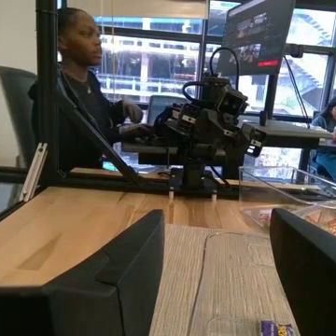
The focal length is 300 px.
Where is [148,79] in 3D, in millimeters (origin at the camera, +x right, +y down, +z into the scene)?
(-222, -1019, 3500)

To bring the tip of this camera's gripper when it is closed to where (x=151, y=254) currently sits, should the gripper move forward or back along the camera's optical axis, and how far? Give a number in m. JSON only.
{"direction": "back", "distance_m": 0.023}

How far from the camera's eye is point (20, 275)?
42.0 cm

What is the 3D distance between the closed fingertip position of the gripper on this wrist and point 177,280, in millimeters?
348

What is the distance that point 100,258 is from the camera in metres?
0.071

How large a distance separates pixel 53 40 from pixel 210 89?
369mm

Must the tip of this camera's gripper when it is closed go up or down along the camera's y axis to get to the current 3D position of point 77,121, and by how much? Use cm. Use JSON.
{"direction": "up", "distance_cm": 12.8}

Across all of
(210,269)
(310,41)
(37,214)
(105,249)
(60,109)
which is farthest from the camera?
(310,41)

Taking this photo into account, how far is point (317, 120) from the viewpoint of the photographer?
272.7cm

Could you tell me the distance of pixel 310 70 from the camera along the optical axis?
11.029 ft

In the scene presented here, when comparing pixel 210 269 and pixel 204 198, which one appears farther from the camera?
pixel 204 198

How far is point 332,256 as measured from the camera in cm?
6.6

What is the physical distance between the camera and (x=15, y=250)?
479mm

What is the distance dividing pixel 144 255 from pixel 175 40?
3.595 m

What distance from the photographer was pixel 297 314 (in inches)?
3.18

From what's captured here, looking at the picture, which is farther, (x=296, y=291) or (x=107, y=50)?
(x=107, y=50)

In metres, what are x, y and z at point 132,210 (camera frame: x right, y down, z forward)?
(-0.074, 0.092, 0.662)

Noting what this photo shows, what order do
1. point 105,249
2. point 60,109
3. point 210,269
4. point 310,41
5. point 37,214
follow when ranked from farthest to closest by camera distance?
point 310,41, point 60,109, point 37,214, point 210,269, point 105,249

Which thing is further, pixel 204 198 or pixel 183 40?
pixel 183 40

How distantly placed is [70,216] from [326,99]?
11.736 feet

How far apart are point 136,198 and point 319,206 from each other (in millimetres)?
412

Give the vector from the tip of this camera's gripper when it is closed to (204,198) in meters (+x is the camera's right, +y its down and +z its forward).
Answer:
(0.076, 0.058, 0.654)

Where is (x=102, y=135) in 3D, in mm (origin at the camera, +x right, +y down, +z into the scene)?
(-163, -81, 776)

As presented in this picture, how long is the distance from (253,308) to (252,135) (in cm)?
33.9

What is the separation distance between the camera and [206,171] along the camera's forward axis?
2.859ft

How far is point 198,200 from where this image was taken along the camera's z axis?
74.4cm

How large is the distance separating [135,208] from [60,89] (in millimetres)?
330
